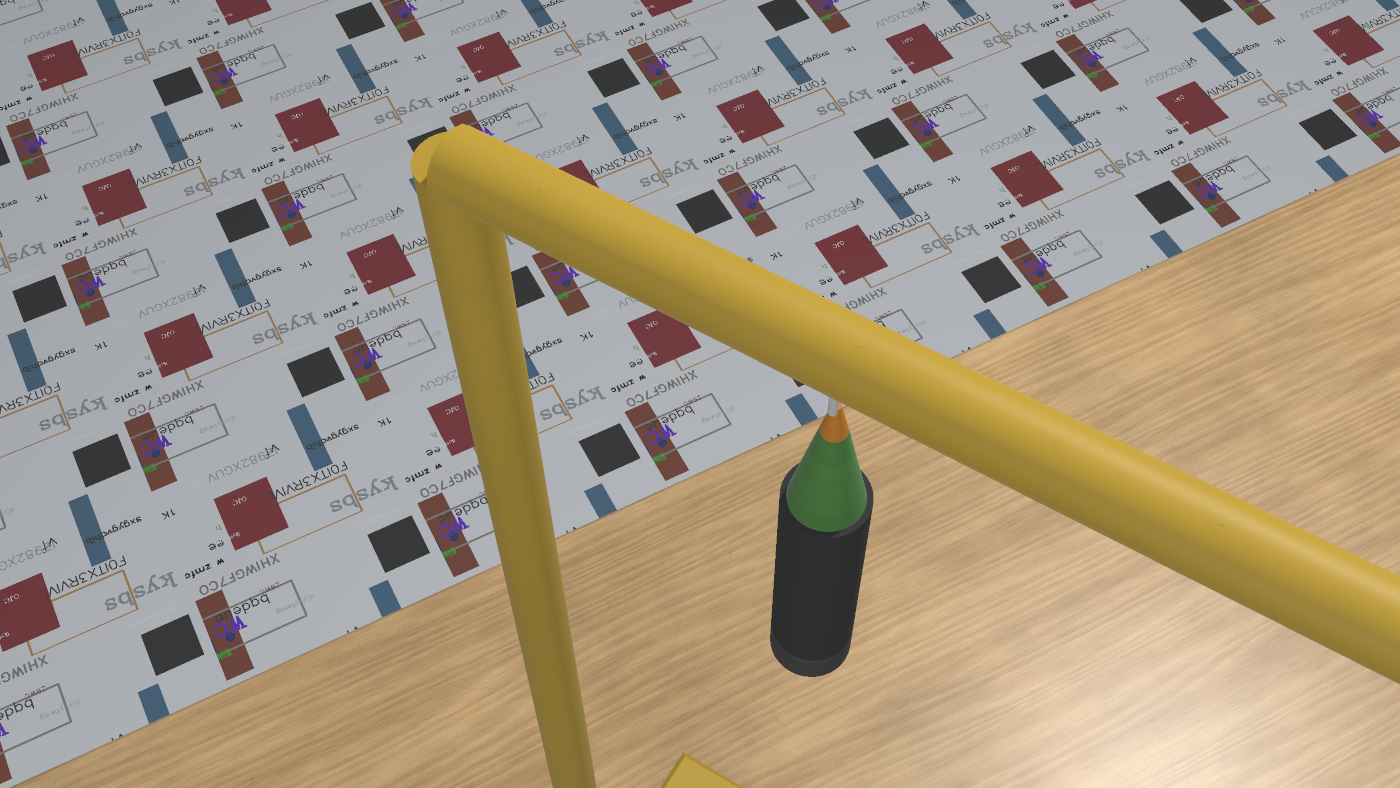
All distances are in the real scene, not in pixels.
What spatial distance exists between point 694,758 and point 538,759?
65 millimetres

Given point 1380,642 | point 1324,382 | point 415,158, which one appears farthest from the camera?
point 1324,382

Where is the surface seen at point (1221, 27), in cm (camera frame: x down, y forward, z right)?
(-45.2, 206.7, 64.3)

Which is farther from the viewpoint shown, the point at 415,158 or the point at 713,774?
the point at 713,774

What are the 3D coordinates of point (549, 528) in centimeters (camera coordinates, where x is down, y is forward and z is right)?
(2.9, 36.1, -3.2)

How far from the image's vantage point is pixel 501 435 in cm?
32.1

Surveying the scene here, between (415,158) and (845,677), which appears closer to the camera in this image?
(415,158)

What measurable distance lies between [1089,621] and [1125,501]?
518 mm

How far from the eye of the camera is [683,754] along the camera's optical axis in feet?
2.233

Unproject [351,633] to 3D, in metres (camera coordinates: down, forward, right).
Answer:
(0.103, 0.723, -0.150)

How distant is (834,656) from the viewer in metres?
0.318

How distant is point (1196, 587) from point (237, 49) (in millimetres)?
1622

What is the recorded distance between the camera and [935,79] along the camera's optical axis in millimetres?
2023

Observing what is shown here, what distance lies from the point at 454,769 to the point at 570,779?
0.226 metres

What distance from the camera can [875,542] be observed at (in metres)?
0.745

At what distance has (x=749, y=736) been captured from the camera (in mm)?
696

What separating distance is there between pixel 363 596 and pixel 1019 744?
1064 millimetres

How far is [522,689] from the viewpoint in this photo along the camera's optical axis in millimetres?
708

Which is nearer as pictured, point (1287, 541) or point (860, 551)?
point (1287, 541)

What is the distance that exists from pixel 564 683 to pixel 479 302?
0.537 feet

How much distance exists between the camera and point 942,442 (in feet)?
0.769

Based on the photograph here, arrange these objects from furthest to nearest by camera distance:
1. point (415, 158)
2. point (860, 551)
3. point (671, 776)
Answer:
point (671, 776) → point (860, 551) → point (415, 158)

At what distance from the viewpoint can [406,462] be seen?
1.734 meters
